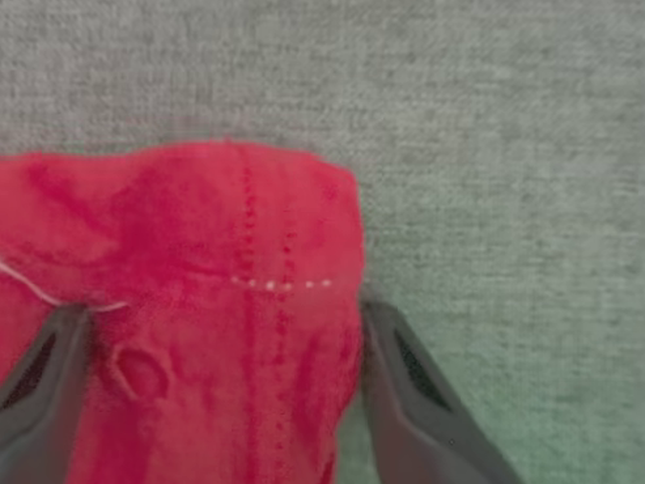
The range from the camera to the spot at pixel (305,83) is 4.3 in.
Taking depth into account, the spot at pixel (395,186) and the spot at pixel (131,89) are 1.9 in apart.
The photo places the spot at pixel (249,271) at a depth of 3.6 in.
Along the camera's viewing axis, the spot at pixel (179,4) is 4.3 in out.
